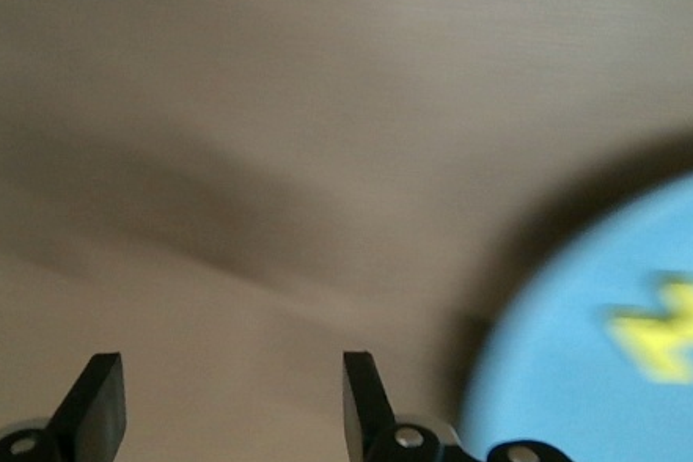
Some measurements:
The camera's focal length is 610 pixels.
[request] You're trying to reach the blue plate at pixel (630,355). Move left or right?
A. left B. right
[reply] B
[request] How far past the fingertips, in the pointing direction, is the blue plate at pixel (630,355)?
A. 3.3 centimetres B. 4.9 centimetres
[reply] B
